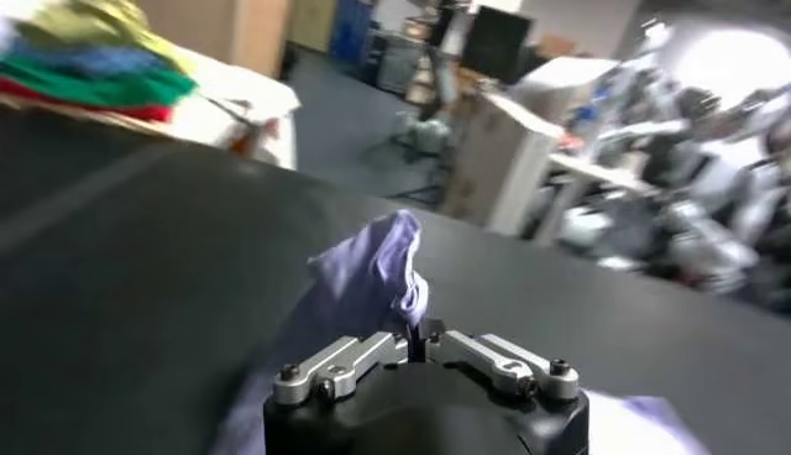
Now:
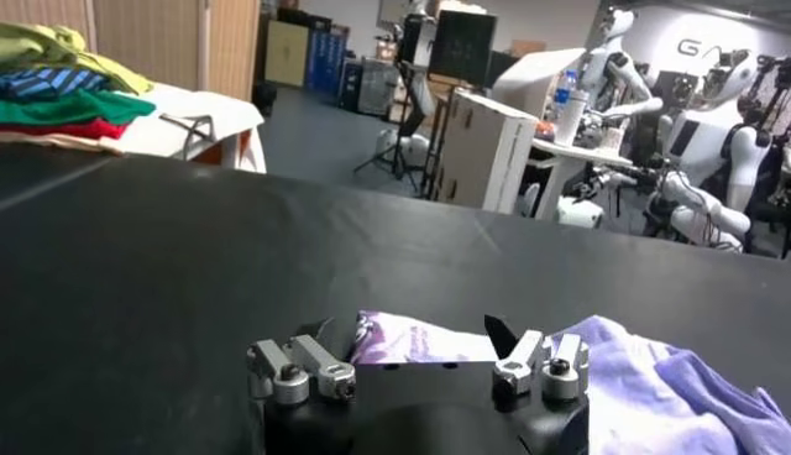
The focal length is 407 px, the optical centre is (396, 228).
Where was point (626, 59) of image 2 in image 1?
[656, 77]
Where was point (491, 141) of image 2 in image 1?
[509, 150]
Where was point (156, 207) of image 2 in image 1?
[209, 204]
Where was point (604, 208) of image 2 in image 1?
[608, 219]
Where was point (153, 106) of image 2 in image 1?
[198, 87]
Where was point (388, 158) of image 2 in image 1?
[403, 142]
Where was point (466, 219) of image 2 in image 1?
[483, 242]
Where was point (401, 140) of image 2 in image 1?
[418, 125]
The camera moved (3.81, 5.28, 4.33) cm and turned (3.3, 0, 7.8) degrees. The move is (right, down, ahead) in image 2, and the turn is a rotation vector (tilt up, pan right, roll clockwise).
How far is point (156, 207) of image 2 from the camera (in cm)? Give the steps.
Match in image 1: (209, 204)
Lens distortion: small
Without the rotation = (209, 204) rotated by (-3.3, 0, -7.8) degrees = (209, 253)
Parallax in x = 209 - 156 = 53 px
Pixels from centre = 209 - 396 = -187 px
Depth = (focal length · move right - pixels from centre · move ahead) / parallax = (407 · 3.81 - (-187) · 4.33) / 53 = (1550.67 - (-809.71)) / 53 = 2360.38 / 53 = 44.5 cm
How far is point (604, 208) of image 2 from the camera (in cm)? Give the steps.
Match in image 1: (608, 219)
Lens distortion: small
Without the rotation = (608, 219) rotated by (-3.3, 0, -7.8) degrees = (606, 214)
Parallax in y = 214 - 208 = 6 px, too small to triangulate
Estimated depth ≈ 378.7 cm
